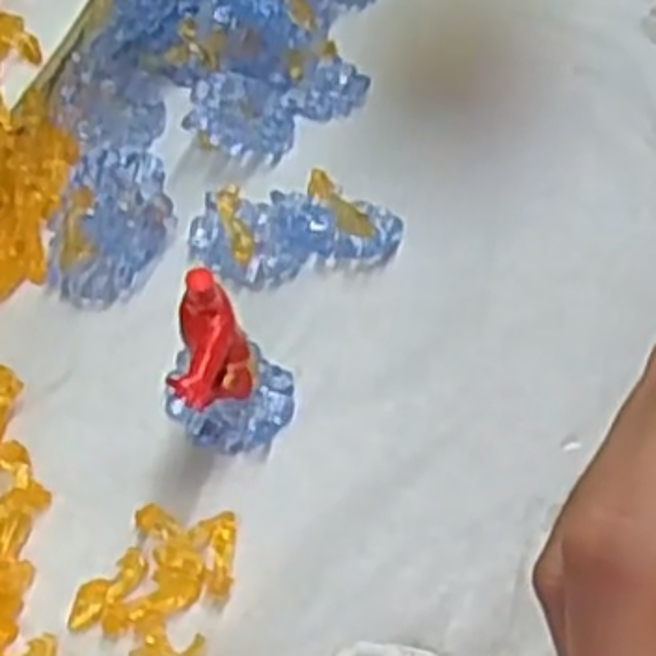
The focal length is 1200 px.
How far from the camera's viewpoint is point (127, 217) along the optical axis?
0.344m

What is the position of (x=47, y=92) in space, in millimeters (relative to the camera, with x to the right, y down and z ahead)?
(-89, -74, 385)

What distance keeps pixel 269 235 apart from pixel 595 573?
20.6 cm

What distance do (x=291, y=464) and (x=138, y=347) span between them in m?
0.057

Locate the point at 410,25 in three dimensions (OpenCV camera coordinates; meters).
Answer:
(0.028, -0.104, 0.435)

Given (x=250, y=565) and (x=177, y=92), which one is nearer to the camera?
(x=250, y=565)

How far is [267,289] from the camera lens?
0.342 m

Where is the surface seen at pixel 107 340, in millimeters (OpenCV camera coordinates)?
(-61, 3, 327)

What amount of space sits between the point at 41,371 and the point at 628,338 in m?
0.156

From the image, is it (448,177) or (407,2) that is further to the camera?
(407,2)

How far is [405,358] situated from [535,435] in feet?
0.134

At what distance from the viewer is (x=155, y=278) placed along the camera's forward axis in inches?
13.52

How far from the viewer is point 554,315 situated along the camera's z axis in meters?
0.334

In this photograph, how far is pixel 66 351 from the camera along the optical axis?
1.062 ft

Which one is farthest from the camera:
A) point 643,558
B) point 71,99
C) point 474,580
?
point 71,99

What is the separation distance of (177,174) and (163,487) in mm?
131

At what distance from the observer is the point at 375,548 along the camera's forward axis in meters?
0.278

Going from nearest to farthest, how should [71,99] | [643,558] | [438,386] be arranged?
[643,558] → [438,386] → [71,99]

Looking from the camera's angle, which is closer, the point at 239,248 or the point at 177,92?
the point at 239,248

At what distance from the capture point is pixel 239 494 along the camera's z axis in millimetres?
291

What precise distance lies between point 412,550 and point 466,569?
13 millimetres

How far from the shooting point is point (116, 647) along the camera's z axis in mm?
258

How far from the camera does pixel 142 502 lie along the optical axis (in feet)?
0.936
